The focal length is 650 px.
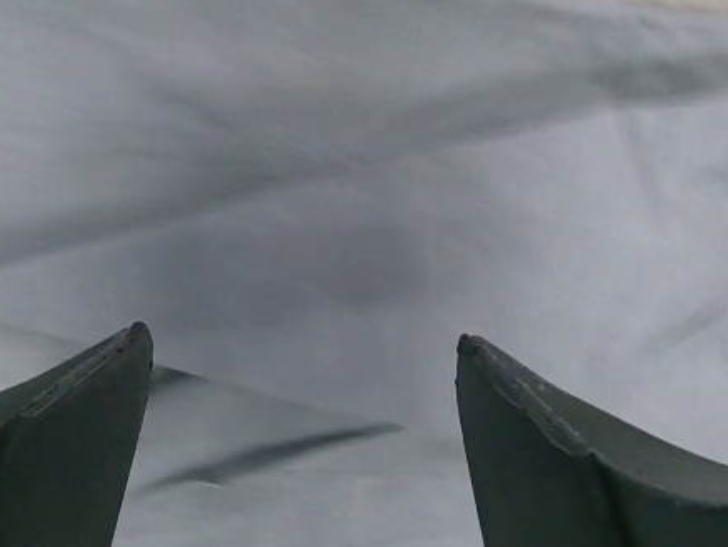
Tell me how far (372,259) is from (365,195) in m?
0.026

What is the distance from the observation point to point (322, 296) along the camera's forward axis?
9.95 inches

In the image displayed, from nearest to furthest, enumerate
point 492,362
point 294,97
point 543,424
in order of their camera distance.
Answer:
point 543,424
point 492,362
point 294,97

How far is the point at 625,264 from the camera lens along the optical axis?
307mm

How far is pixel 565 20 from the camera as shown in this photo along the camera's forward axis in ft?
0.852

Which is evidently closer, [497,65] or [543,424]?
[543,424]

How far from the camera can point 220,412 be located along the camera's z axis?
0.249 m

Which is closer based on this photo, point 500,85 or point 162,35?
point 162,35

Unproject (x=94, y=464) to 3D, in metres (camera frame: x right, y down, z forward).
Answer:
(-0.048, 0.034, 0.112)

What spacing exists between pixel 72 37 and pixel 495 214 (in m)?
0.168

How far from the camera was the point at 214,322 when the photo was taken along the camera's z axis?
239 millimetres

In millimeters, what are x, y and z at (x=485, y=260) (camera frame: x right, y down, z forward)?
(50, -5, 273)

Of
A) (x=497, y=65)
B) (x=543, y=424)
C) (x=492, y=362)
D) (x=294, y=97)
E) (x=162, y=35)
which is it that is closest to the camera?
(x=543, y=424)

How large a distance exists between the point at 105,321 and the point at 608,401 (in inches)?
9.42

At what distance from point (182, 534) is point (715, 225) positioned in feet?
0.927

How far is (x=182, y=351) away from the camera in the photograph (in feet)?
0.777

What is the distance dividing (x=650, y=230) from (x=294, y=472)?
7.68 inches

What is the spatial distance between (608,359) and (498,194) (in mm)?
110

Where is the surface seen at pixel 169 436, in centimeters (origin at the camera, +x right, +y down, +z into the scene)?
(-7.4, 6.2, 24.3)

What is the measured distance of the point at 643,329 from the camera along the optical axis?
1.062 feet

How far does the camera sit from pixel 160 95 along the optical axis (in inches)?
8.26

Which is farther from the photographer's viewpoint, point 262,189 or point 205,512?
point 205,512

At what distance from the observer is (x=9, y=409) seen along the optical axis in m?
0.093
